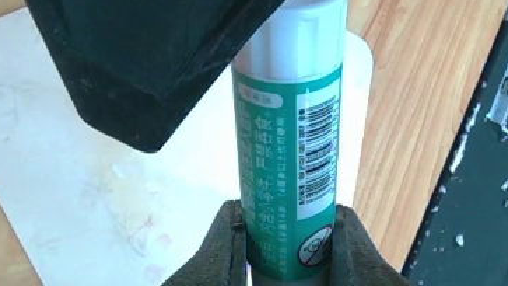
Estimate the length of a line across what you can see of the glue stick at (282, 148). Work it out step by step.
Physical size ≈ 1.8 cm
Opposite edges: (238, 146), (337, 151)
Apparent size = sqrt((337 - 238)^2 + (151 - 146)^2) = 99 px
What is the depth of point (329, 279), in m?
0.13
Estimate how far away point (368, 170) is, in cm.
30.2
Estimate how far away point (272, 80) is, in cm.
9.6
